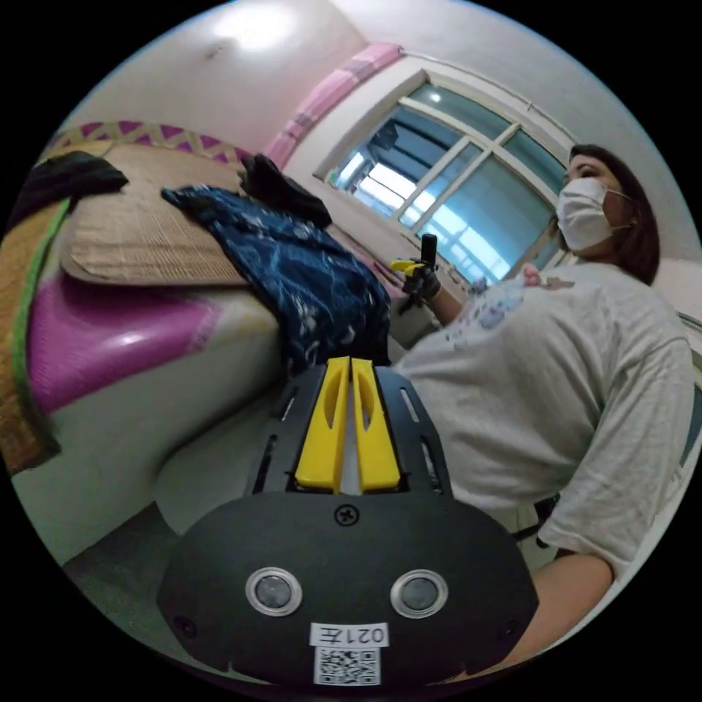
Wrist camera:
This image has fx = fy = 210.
> From the viewpoint of this shot, is the point at (204, 337) under 0.07 m away? True or false?
false
> From the camera, how far is the point at (462, 270)? Give it in m. Leave out the unit.
1.48
> Need the closer of the point at (420, 216) and the point at (236, 266) to the camera.
point at (236, 266)
> Given 2.8 m, is the point at (480, 218) nearer the camera than that? True or false?
true
> How far off is the point at (494, 214) from whoever took this picture? Give it in m. Leave out the unit.
1.20
> Please tell me the depth of the point at (460, 266) as seen from the camera. Give it in m. Leave out the unit.
1.47
